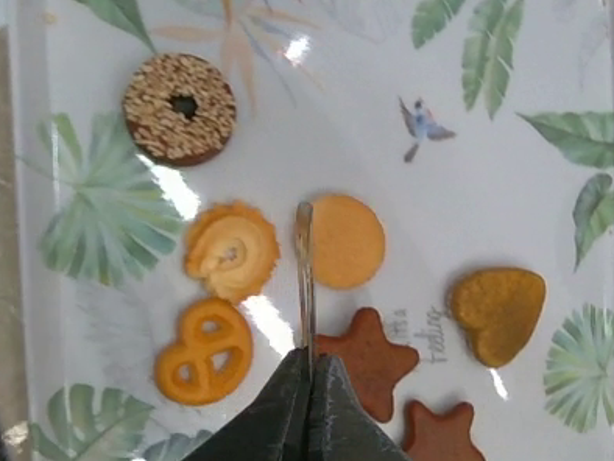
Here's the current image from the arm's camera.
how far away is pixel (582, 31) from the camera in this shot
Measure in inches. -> Approx. 12.7in
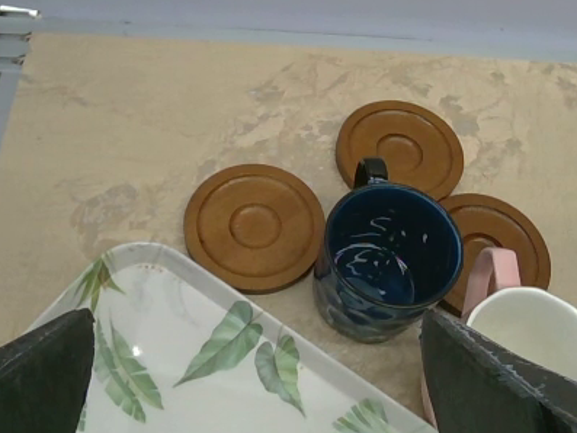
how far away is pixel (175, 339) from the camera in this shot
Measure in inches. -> Approx. 15.6in
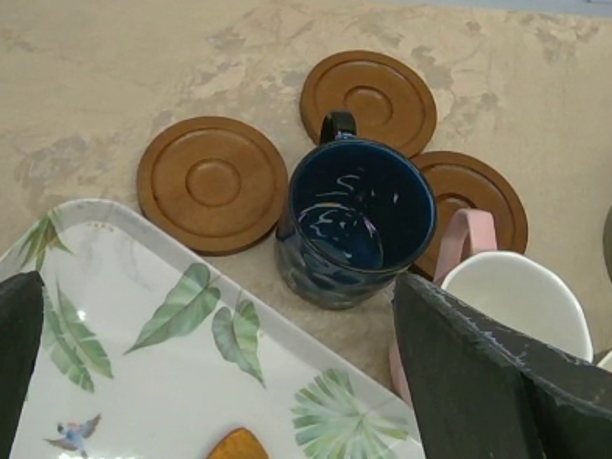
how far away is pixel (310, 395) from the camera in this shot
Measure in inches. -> Approx. 15.4in
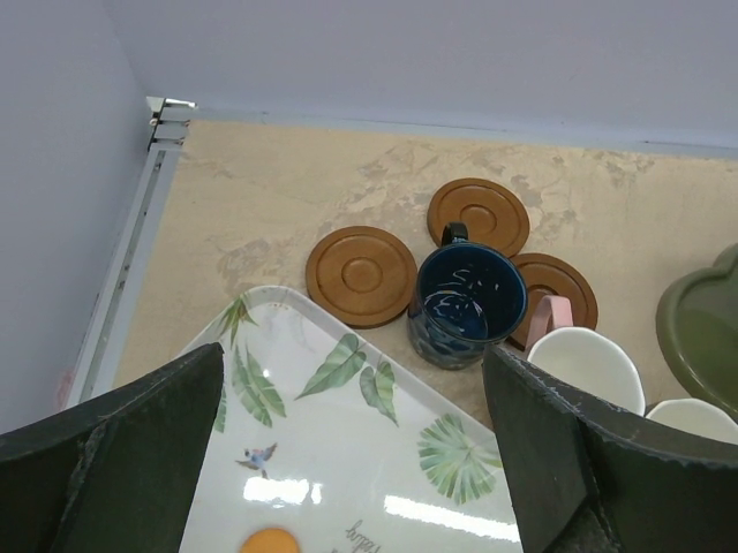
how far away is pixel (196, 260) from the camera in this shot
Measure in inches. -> Approx. 17.5in
